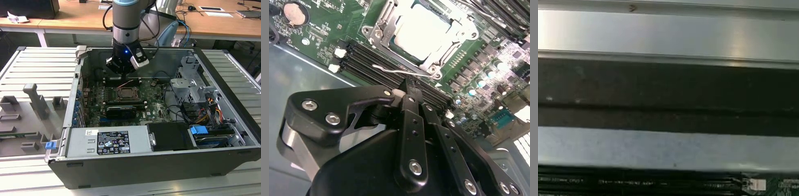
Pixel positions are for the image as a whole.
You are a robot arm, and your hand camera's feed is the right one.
The point at column 681, row 36 is how far from the camera, in mm? A rough figure will do.

239

How much distance separates the camera from the point at column 546, row 21, in mm? A rough figure will do.

221

Determine whether the point at column 569, row 18 or the point at column 587, row 175 is closer to the camera.

point at column 587, row 175

I'd like the distance from the camera to the point at column 572, row 36. Use mm. A rough figure will do.

224

